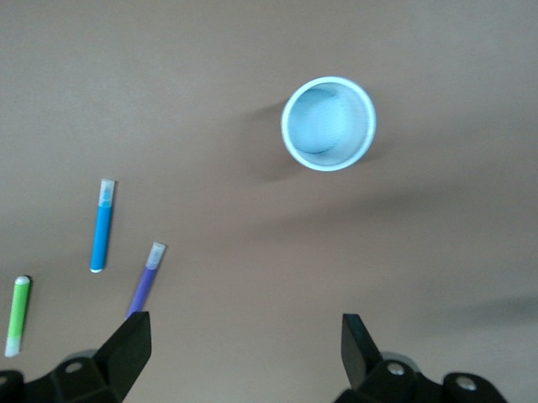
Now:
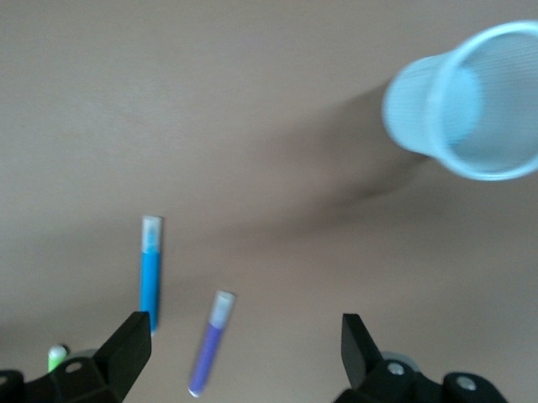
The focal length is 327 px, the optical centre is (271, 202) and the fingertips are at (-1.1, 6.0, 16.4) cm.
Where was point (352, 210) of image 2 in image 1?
[255, 189]
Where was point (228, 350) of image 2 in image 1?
[159, 288]
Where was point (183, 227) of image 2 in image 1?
[131, 189]
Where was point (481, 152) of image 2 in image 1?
[333, 155]
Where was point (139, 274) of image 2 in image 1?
[94, 222]
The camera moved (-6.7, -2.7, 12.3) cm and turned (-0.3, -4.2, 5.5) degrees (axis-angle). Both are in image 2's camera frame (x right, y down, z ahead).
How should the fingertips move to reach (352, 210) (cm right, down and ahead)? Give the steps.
In image 1: (255, 189)
Lens distortion: small
With the camera's turn undone = (255, 189) rotated by (0.3, 4.2, -5.5) degrees = (278, 188)
Disparity in x = 278 − 352 = -74 px
Pixels from centre = 278 − 271 = 7 px
Depth = (focal length × move right − pixels from centre × move ahead) ÷ disparity = (327 × (-6.7) − 7 × 12.3) ÷ (-74) = (-2190.9 − 86.1) ÷ (-74) = -2277 ÷ (-74) = 30.8 cm
Right of the camera = (x − centre x) × depth ÷ focal length = (352 − 271) × 30.8 ÷ 327 = 7.6 cm
Down from the camera = (y − centre y) × depth ÷ focal length = (210 − 202) × 30.8 ÷ 327 = 0.8 cm
Offset = (right, down, depth) − fingertips = (7.6, 0.8, 30.8) − (-1.1, 6.0, 16.4) = (8.7, -5.2, 14.4) cm
Would the fingertips close on that exact spot? no
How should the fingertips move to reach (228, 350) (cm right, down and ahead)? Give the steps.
In image 1: (159, 288)
Lens distortion: small
With the camera's turn undone = (159, 288) rotated by (0.3, 4.2, -5.5) degrees = (194, 293)
Disparity in y = 293 − 350 = -57 px
Pixels from centre = 293 − 202 = 91 px
Depth = (focal length × move down − pixels from centre × move ahead) ÷ disparity = (327 × (-2.7) − 91 × 12.3) ÷ (-57) = (-882.9 − 1119.3) ÷ (-57) = -2002.2 ÷ (-57) = 35.1 cm
Right of the camera = (x − centre x) × depth ÷ focal length = (228 − 271) × 35.1 ÷ 327 = -4.6 cm
Down from the camera = (y − centre y) × depth ÷ focal length = (350 − 202) × 35.1 ÷ 327 = 15.9 cm
Offset = (right, down, depth) − fingertips = (-4.6, 15.9, 35.1) − (-1.1, 6.0, 16.4) = (-3.5, 9.9, 18.7) cm
Would the fingertips close on that exact spot? no
